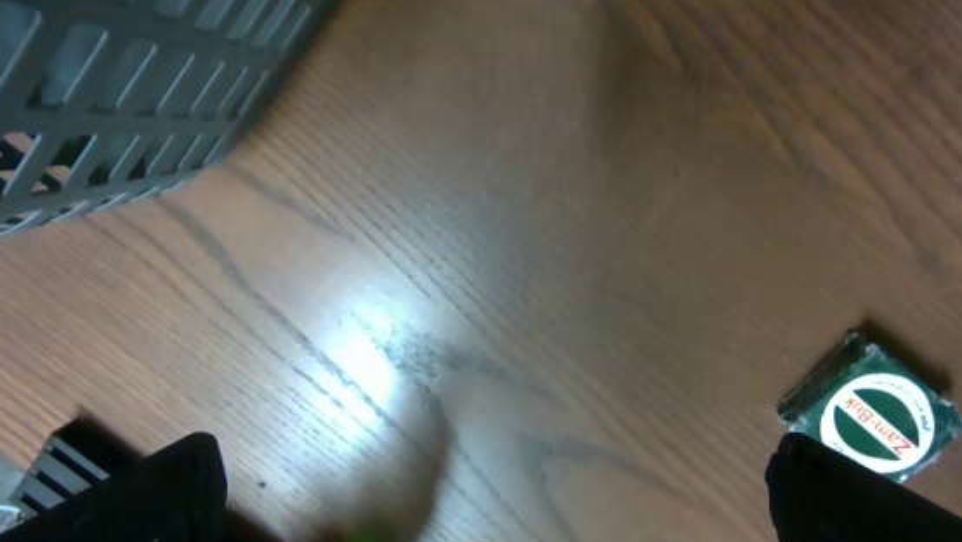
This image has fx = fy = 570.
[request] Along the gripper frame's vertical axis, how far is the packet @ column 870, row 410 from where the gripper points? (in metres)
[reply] Down 0.121 metres
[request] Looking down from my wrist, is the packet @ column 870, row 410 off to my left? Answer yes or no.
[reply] No
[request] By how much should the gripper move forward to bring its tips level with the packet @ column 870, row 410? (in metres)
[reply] 0.157 metres
